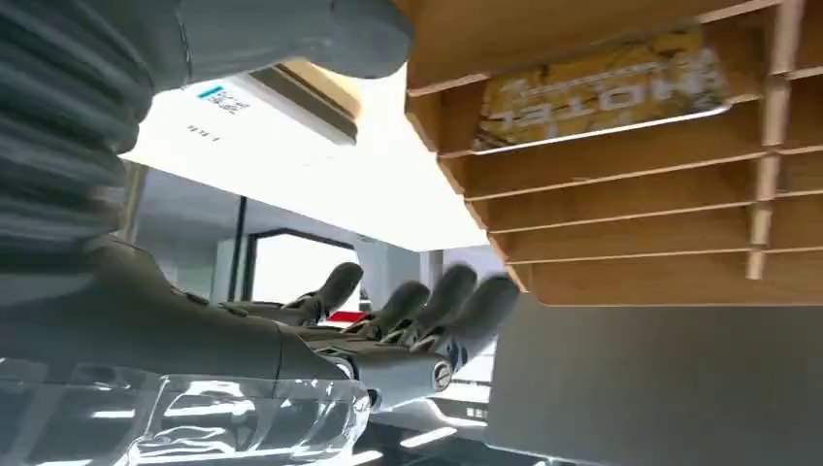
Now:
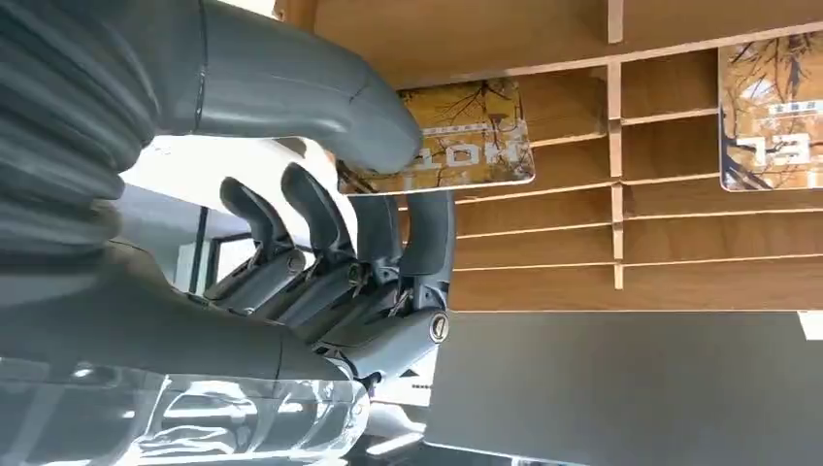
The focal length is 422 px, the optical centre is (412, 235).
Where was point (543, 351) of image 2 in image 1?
[616, 347]
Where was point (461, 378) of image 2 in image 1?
[522, 375]
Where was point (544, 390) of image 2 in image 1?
[619, 390]
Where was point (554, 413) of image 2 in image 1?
[632, 415]
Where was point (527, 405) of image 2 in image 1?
[599, 406]
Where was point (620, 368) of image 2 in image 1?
[708, 367]
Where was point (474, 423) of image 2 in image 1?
[539, 424]
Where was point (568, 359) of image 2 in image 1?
[644, 356]
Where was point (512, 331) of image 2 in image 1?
[578, 325]
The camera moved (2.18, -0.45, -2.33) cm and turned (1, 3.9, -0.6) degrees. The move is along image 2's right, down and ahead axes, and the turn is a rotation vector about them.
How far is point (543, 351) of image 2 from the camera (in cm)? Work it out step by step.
In image 1: (616, 347)
Lens distortion: small
Without the rotation = (616, 347) rotated by (-1, -3.9, 0.6) degrees = (581, 353)
Parallax in x = 581 − 543 = 38 px
Pixels from centre = 581 − 412 = 169 px
Depth = (focal length × move right − pixels from centre × move ahead) ÷ parallax = (422 × 2.18 − 169 × (-2.33)) ÷ 38 = (919.96 − (-393.77)) ÷ 38 = 1313.73 ÷ 38 = 34.6 cm
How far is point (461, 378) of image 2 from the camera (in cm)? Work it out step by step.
In image 1: (522, 375)
Lens distortion: small
Without the rotation = (522, 375) rotated by (-1, -3.9, 0.6) degrees = (491, 382)
Parallax in x = 491 − 461 = 30 px
Pixels from centre = 491 − 412 = 79 px
Depth = (focal length × move right − pixels from centre × move ahead) ÷ parallax = (422 × 2.18 − 79 × (-2.33)) ÷ 30 = (919.96 − (-184.07)) ÷ 30 = 1104.03 ÷ 30 = 36.8 cm
